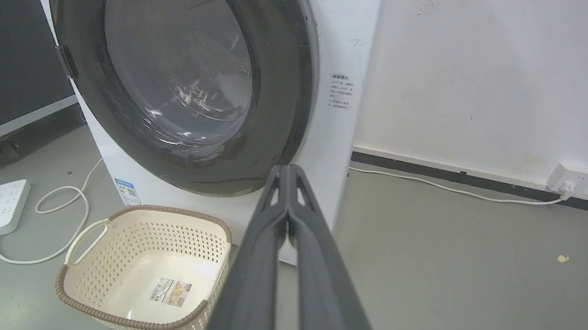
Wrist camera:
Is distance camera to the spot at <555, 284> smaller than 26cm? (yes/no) no
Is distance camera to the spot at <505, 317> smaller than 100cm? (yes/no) yes
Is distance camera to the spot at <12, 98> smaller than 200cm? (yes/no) yes
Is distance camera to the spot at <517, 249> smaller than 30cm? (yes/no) no
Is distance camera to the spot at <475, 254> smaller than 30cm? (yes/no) no
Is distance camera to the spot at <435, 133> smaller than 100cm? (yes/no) yes
